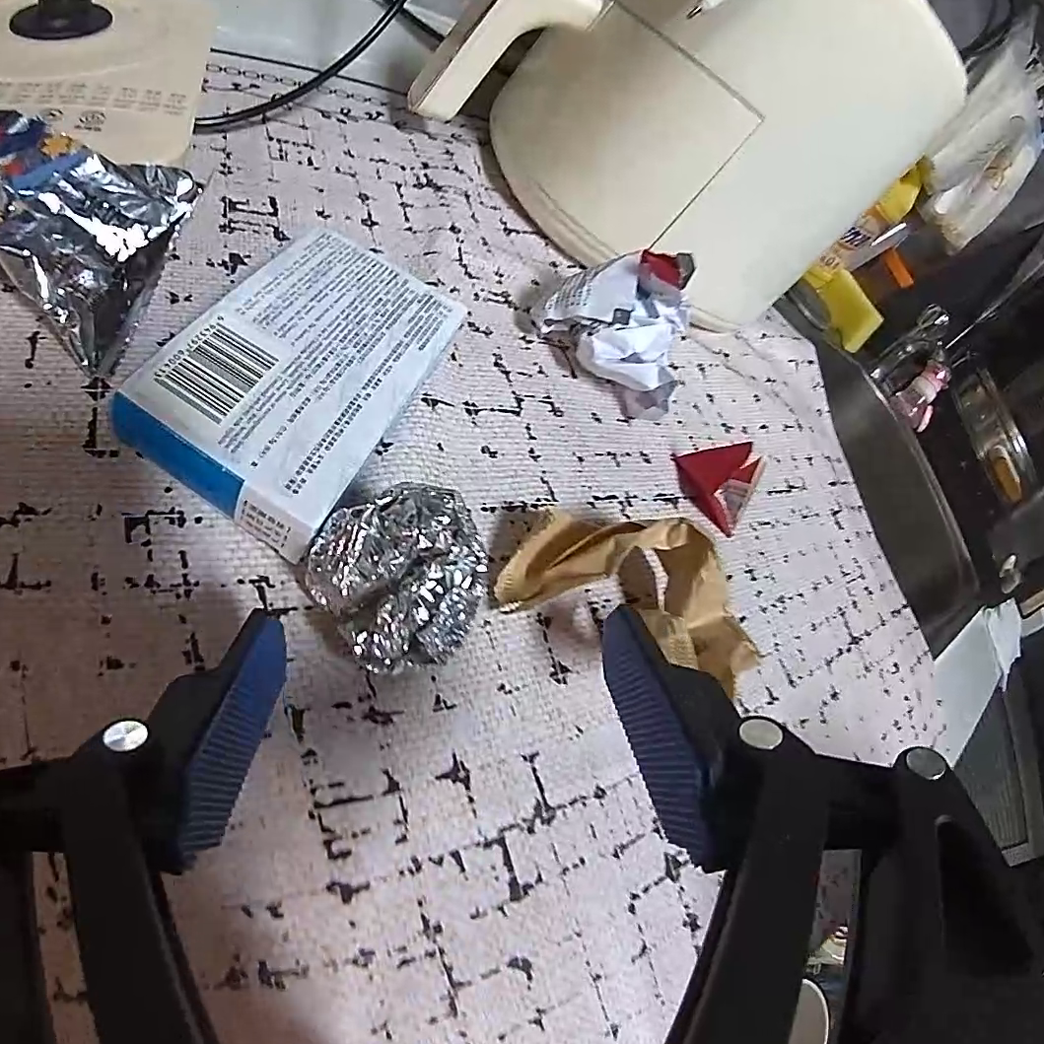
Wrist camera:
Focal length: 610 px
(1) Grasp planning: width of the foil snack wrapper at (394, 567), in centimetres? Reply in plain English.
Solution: The physical width of the foil snack wrapper at (394, 567) comes out to 4.2cm.
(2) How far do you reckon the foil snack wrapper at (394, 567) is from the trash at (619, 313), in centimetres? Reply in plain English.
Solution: In the real scene, the foil snack wrapper at (394, 567) and the trash at (619, 313) are separated by 15.8cm, point to point.
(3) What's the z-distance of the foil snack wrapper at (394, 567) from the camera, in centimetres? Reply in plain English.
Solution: The foil snack wrapper at (394, 567) lies at roughly 13.9cm from the camera.
